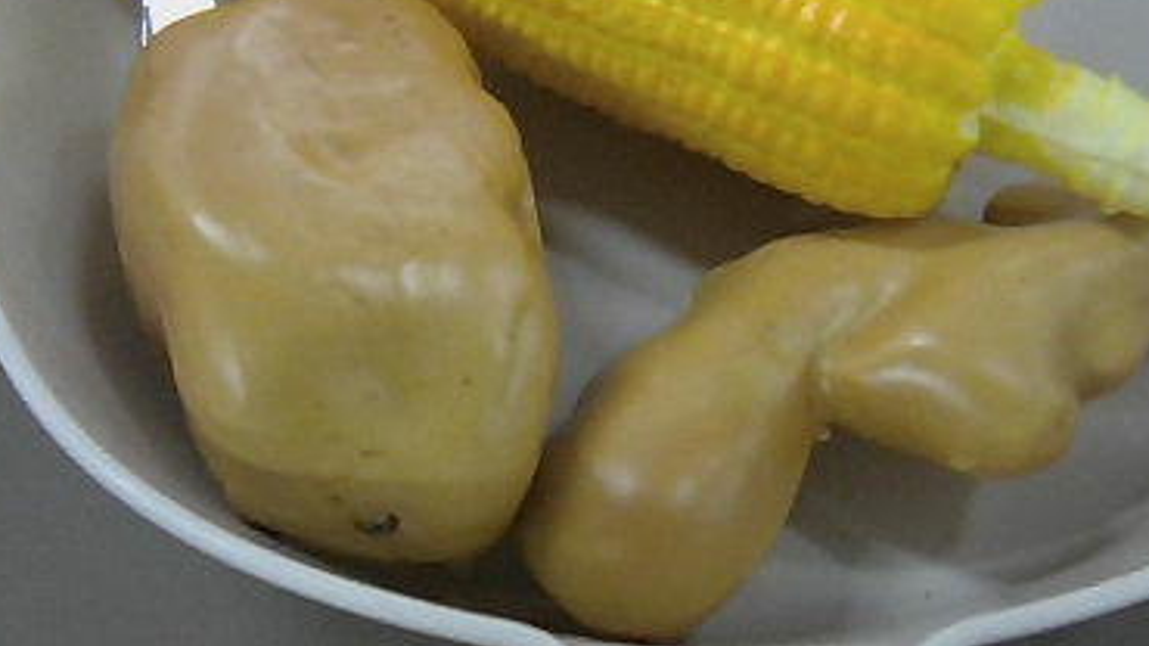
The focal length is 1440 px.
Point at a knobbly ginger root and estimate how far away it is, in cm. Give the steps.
Position in the image: (945, 340)
Edges: (851, 230), (965, 471)
Size in the image = √((965 - 851)² + (471 - 230)²) = 267 px
Real size ≈ 3.9 cm
Depth = focal length · real size / size in the image = 1440 · 3.9 / 267 = 21.0 cm
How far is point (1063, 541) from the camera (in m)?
0.23
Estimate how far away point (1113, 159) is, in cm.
21.1
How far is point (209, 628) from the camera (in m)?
0.24
